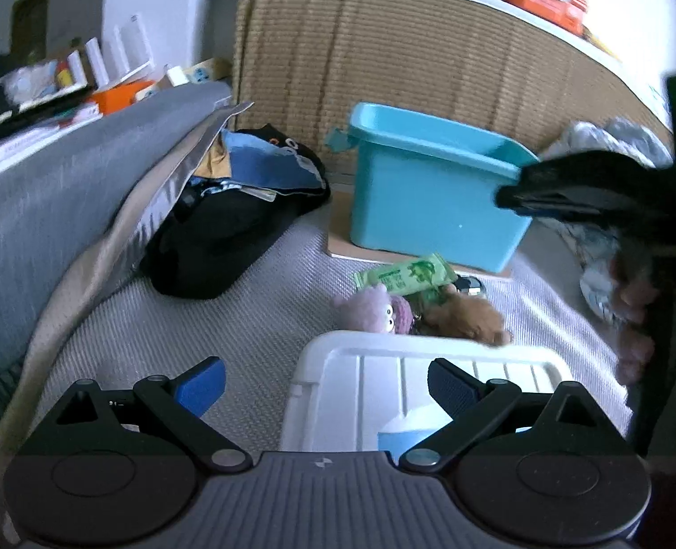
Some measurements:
depth of the silver pouch @ 602,290 relative to the surface at 138,348, how much more
Report lengths in centimeters. Round it. Digits only.

12

Camera distance of the brown plush toy @ 469,318 in centimeters? Round it. Digits only.

28

Find the real distance, not the image one, between the pink plush toy @ 371,312 and the white bin @ 331,365. Report lengths in centimeters. Round it. Digits only.

6

ok so the turquoise plastic bin @ 433,196 and the surface at 224,70, which one is further away from the camera in this shot

surface at 224,70

Looking at this photo, what's the depth of the green packet @ 404,274 in centimeters? Round it. Digits only.

35

